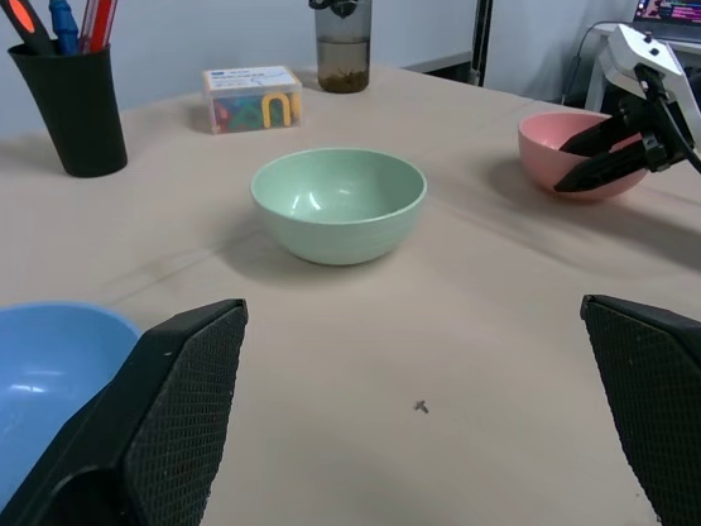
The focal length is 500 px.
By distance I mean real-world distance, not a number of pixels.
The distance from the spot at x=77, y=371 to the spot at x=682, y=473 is 278 mm.
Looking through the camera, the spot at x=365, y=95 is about 770 mm away.
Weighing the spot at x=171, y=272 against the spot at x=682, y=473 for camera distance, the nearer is the spot at x=682, y=473.
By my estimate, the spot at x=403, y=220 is 346 mm from the camera.
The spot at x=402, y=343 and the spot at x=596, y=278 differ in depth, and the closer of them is the spot at x=402, y=343.
